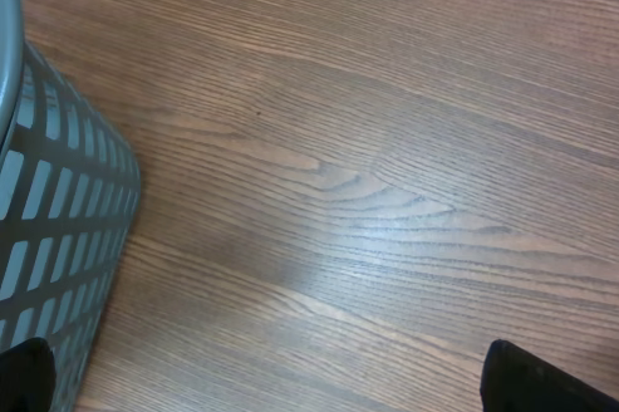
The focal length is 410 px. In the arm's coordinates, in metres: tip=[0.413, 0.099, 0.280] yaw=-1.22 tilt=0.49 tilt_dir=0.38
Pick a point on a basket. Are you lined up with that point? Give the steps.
Basket: pixel (0, 168)
Spot straight below the gripper: (266, 266)
Offset right in the image: about -0.090 m
Offset up in the image: about 0.051 m
Image right, in the arm's axes = (cos(yaw), sin(yaw)) = (cos(-1.22), sin(-1.22)) = (0.344, -0.939)
Image up, in the arm's axes = (-sin(yaw), cos(yaw)) = (0.939, 0.344)
Move = offset right * image right + offset up * image up = -0.090 * (0.344, -0.939) + 0.051 * (0.939, 0.344) = (0.017, 0.102) m
Target = tip + move = (0.413, 0.099) + (0.017, 0.102) = (0.430, 0.201) m
Length of the move = sqrt(0.017^2 + 0.102^2) = 0.103 m
Lined up (within 0.02 m)? 0.103 >= 0.02, so no
